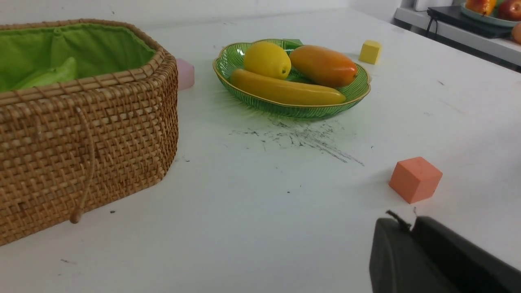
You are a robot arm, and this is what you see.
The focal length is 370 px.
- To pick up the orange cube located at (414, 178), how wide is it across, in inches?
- 2.1 inches.
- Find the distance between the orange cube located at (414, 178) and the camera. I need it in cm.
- 39.9 centimeters.
